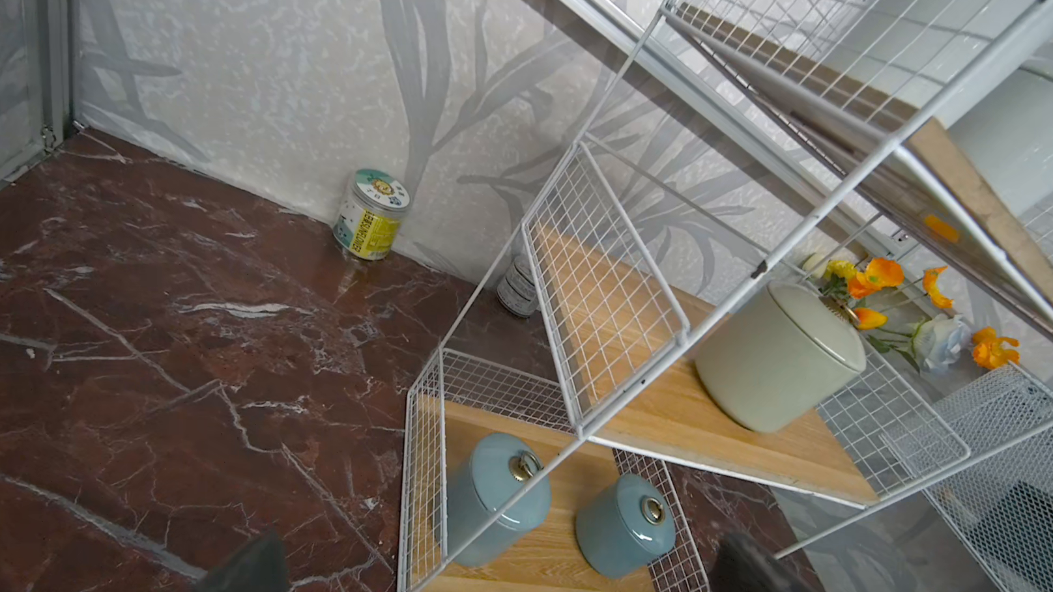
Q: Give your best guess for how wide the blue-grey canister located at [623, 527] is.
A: 0.100 metres
